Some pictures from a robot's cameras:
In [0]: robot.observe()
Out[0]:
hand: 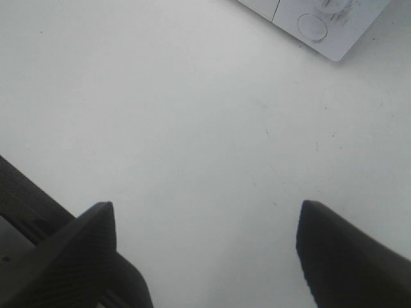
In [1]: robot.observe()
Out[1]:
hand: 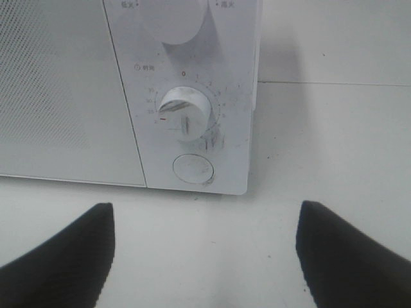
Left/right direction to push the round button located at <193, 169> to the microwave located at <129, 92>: left.
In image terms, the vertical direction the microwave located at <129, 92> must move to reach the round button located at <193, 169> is down.
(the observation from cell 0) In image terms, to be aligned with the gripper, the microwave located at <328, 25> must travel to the left.
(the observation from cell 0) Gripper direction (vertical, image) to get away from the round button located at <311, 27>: down.
